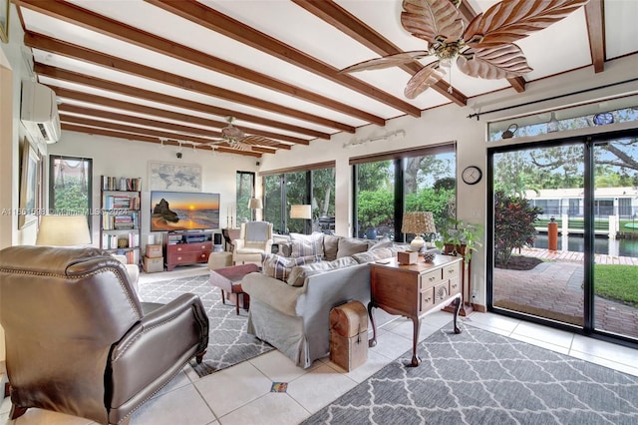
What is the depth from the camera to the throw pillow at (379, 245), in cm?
360.4
